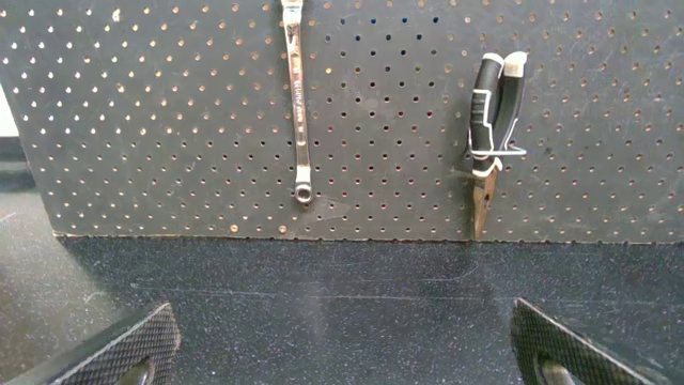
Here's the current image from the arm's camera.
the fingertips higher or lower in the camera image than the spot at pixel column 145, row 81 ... lower
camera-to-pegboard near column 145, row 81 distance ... 31.7 centimetres
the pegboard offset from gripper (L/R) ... left by 19.1 centimetres
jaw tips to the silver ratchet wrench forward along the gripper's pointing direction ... 23.3 centimetres
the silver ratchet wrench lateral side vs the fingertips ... left
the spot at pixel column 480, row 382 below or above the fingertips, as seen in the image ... below
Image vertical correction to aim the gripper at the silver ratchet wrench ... up
